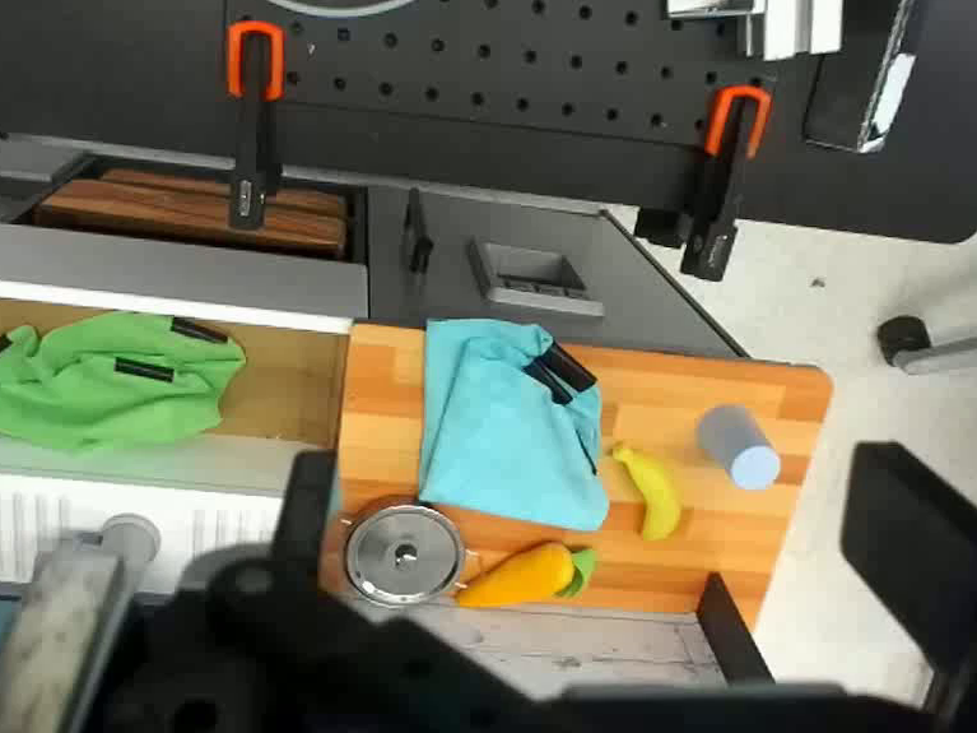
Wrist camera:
Which direction, as seen by the camera, would carry the banana at pixel (x=651, y=477) toward the lid at pixel (x=403, y=553) rather than away from it: right or left? left
Does the left half of the photo contain more or less of the banana at pixel (x=651, y=477) than the right half? less
